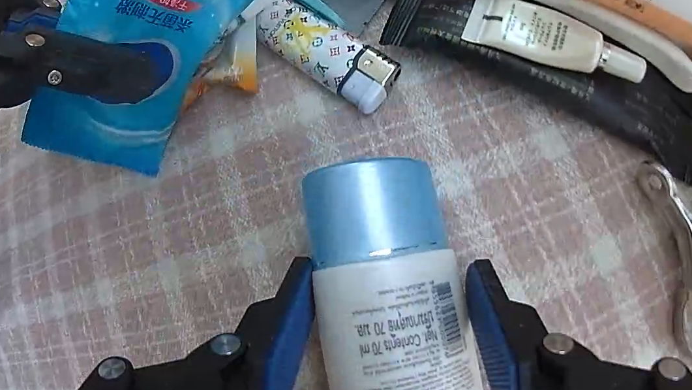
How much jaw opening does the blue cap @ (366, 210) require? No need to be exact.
About 3 cm.
